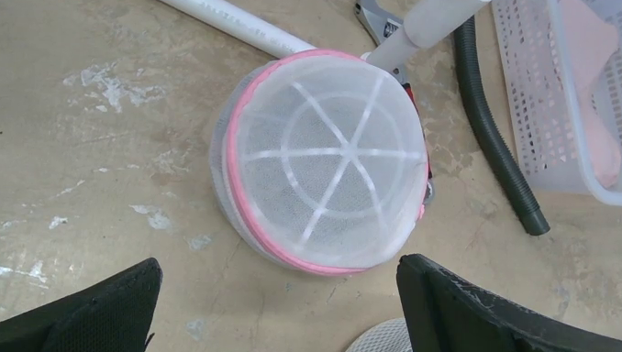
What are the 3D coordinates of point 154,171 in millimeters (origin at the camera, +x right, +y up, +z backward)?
(-130, 3, -326)

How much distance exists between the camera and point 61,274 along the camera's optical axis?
0.283 m

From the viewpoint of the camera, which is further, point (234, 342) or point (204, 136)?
point (204, 136)

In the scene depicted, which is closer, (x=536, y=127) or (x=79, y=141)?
(x=79, y=141)

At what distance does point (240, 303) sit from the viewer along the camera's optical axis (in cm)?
32.6

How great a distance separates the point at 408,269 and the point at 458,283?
0.029m

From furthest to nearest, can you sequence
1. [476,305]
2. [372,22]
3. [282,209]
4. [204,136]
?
1. [372,22]
2. [204,136]
3. [282,209]
4. [476,305]

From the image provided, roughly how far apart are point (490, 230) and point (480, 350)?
39.5 cm

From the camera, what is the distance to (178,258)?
31.6cm

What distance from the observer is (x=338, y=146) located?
0.260 meters

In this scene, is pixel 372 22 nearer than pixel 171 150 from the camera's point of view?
No

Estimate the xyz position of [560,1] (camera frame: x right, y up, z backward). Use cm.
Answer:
(33.7, 23.5, -54.4)

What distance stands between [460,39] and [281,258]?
37.5 cm

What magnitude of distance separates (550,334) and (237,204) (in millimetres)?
192

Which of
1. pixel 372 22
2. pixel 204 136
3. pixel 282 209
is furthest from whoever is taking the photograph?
pixel 372 22

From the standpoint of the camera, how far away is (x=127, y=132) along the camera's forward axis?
1.069ft

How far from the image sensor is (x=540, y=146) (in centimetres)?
44.0

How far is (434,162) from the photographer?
44.4 centimetres

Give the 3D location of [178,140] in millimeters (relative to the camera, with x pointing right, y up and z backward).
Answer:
(-115, 30, -341)

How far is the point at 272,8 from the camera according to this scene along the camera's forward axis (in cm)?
41.2

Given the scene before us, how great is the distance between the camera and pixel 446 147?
0.456 m

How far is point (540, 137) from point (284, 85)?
32.2 centimetres

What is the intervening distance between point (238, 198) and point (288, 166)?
0.037m
